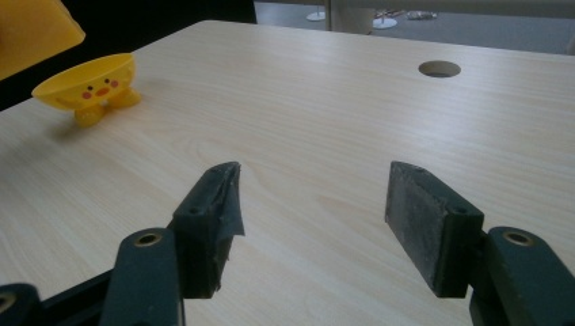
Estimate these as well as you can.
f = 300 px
Q: What is the depth value of the spot at pixel x=44, y=154, in inches?
A: 13.8in
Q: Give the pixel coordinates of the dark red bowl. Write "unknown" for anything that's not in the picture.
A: unknown
Q: Point to a bowl. Write "unknown" for anything that's not in the picture.
A: x=91, y=83
